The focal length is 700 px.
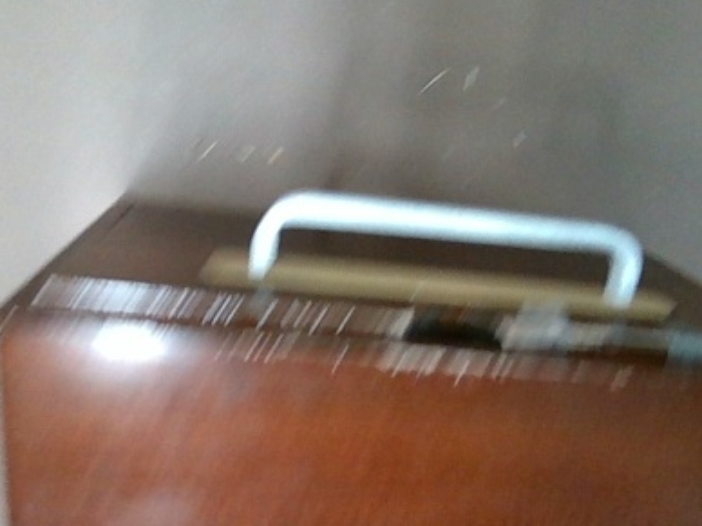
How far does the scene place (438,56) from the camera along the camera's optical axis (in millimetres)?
433

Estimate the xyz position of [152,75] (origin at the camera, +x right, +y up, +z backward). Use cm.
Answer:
(-11.7, 11.0, -41.8)

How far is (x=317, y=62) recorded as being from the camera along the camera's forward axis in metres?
0.427

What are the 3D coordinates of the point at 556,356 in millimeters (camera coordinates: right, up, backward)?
(77, -36, -266)

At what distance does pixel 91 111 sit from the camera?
42.0 centimetres

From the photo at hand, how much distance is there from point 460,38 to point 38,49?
0.809 ft

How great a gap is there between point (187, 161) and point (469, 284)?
211 millimetres

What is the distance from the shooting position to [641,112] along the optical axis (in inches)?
17.90

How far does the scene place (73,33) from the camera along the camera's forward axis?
1.339 feet

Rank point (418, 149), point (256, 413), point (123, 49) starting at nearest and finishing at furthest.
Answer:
point (256, 413) < point (123, 49) < point (418, 149)

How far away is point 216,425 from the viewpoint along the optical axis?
0.255 metres

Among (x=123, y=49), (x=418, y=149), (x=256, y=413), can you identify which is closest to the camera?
(x=256, y=413)

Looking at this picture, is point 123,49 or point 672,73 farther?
point 672,73

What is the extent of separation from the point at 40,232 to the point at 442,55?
0.271m

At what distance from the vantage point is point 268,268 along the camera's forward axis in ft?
0.975

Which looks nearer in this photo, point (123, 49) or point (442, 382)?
point (442, 382)

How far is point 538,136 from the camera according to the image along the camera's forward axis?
45.2 cm

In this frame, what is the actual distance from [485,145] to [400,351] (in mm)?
229

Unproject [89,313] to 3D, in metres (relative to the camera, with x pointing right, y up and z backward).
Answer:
(-0.095, -0.018, -0.249)

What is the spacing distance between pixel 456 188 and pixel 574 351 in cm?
20.4

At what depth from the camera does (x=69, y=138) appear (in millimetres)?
423

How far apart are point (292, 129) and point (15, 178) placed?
0.570ft

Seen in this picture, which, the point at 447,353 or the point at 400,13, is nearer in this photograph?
the point at 447,353
